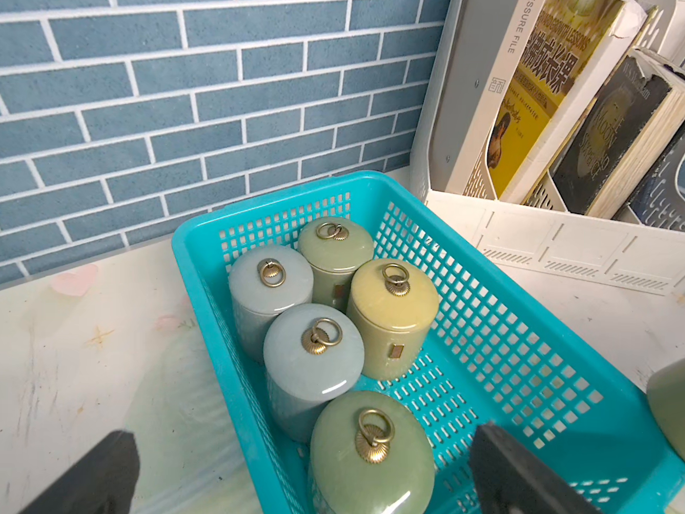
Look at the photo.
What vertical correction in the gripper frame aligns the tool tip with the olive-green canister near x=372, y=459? Down by 12.7cm.
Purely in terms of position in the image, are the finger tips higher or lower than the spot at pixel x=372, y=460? Higher.
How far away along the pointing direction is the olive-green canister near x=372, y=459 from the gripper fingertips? Approx. 7.3cm.
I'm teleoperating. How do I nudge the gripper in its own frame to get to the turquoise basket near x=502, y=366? Right by 18.1cm; down by 15.8cm; forward by 17.2cm.
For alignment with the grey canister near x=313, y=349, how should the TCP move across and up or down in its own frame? Right by 0.7cm; down by 10.7cm.
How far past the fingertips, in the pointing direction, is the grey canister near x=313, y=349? Approx. 14.0cm.
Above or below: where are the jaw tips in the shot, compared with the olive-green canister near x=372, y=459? Above.
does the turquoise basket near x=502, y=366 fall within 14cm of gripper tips No.
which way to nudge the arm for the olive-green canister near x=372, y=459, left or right Right.
